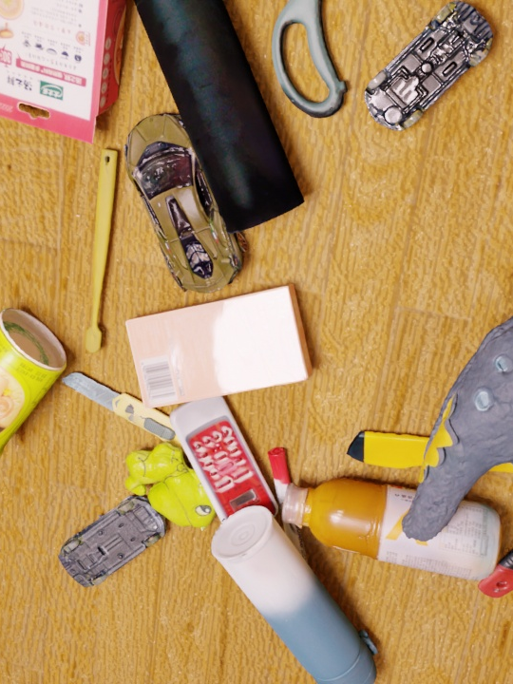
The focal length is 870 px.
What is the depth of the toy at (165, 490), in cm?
84.4
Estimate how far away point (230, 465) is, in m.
0.804
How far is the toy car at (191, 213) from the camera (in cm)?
74.4
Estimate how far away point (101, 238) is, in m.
0.783
